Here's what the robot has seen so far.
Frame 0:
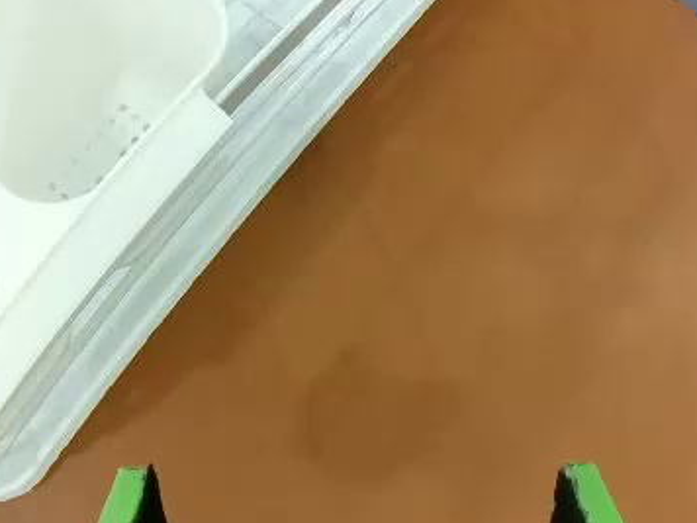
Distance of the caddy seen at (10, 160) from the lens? approximately 291 millimetres
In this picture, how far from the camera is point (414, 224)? approximately 324 millimetres
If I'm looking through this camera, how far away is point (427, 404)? approximately 311 millimetres
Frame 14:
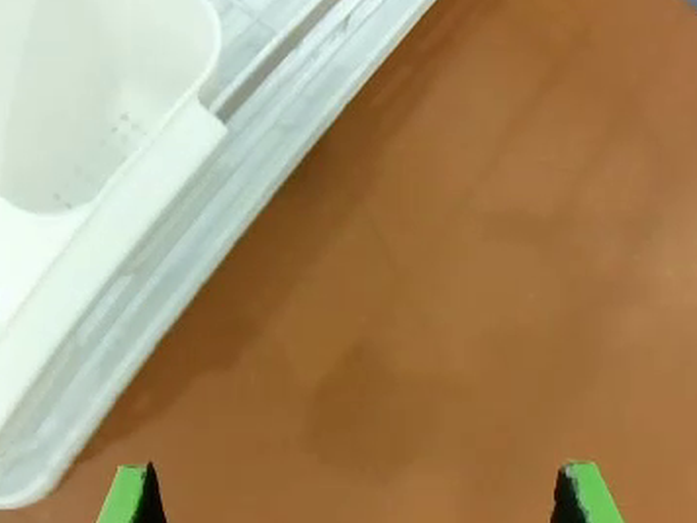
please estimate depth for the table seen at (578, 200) approximately 338 millimetres
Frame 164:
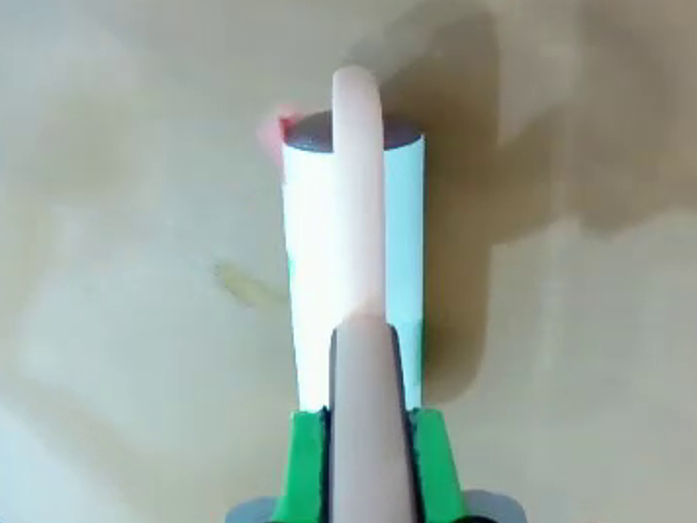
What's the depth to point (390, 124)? approximately 218 millimetres
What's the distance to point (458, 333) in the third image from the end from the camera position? approximately 318 millimetres
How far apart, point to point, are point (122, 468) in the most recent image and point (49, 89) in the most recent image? approximately 244 millimetres
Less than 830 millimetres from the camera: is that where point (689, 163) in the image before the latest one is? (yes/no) yes
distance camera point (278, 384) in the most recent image approximately 304 millimetres
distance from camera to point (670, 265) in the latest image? approximately 187 millimetres
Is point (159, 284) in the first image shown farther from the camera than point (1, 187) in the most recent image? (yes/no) no
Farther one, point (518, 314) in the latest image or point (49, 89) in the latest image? point (49, 89) in the latest image
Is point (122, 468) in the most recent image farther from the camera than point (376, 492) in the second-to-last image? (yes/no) yes
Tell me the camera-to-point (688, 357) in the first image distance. approximately 331 millimetres
